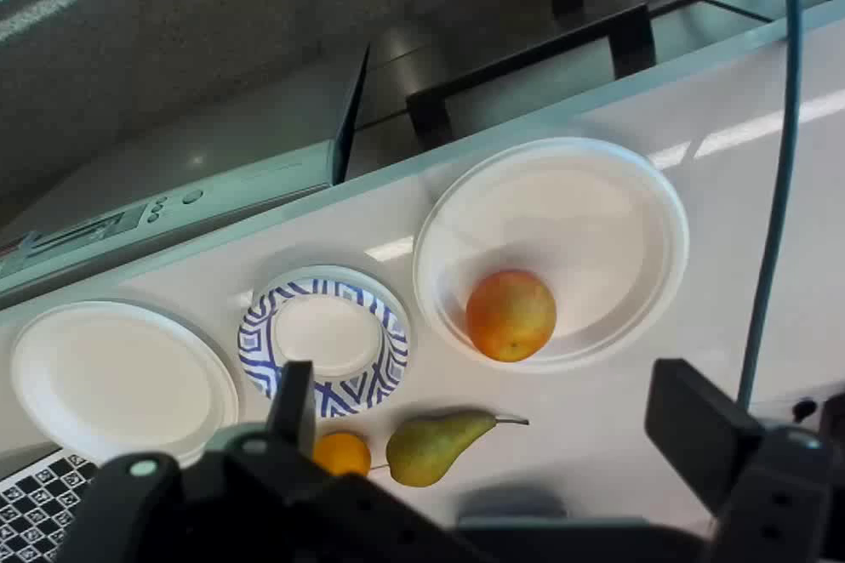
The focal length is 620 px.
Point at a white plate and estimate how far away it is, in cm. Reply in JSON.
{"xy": [585, 230], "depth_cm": 51.4}
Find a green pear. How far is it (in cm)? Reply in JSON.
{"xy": [436, 446], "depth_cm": 60.8}
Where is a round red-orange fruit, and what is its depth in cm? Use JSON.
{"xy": [510, 315], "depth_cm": 50.1}
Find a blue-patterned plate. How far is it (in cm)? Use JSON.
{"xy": [329, 335], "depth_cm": 58.7}
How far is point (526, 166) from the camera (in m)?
0.49
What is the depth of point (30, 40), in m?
1.23
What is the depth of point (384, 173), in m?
0.51
